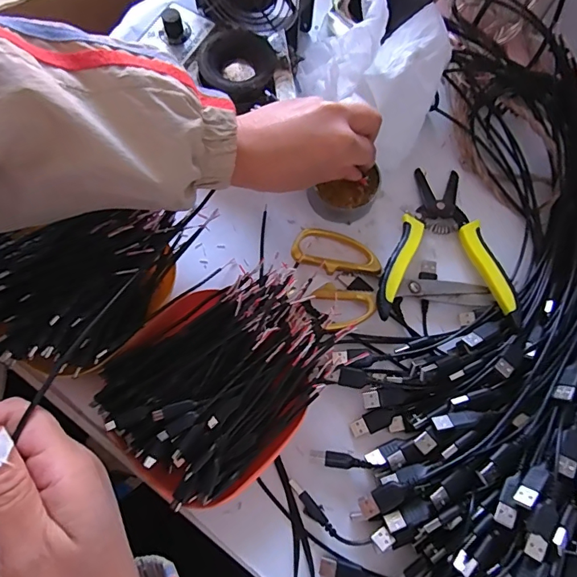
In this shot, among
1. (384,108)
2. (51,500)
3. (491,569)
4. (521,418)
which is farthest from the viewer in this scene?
(384,108)

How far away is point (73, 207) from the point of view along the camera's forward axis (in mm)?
314

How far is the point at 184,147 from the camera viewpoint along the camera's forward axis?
0.269 metres

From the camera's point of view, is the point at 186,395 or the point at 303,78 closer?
the point at 186,395

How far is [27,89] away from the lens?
227mm

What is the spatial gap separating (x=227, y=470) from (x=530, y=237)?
1.063 ft

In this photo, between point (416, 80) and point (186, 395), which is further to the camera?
point (416, 80)

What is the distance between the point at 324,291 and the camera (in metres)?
0.374

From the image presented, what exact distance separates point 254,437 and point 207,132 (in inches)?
8.40

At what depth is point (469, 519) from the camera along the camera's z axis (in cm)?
30.5

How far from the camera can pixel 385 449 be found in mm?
347

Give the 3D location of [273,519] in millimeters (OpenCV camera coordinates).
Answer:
(-12, 177, 344)

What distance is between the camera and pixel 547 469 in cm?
30.6

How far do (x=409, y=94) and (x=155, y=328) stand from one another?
0.294 metres

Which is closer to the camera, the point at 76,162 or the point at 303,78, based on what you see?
the point at 76,162

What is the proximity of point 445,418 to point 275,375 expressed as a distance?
0.431 feet

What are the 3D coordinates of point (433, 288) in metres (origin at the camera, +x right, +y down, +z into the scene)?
(0.126, 0.000, 0.388)

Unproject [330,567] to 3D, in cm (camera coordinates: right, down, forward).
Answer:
(3.0, 20.3, 32.6)

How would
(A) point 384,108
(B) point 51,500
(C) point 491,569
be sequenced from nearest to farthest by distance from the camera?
(B) point 51,500 < (C) point 491,569 < (A) point 384,108

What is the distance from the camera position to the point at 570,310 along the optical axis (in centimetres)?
37.1

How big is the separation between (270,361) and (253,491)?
110mm

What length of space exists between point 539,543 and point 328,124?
30.4 cm

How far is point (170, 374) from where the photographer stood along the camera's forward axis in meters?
0.317
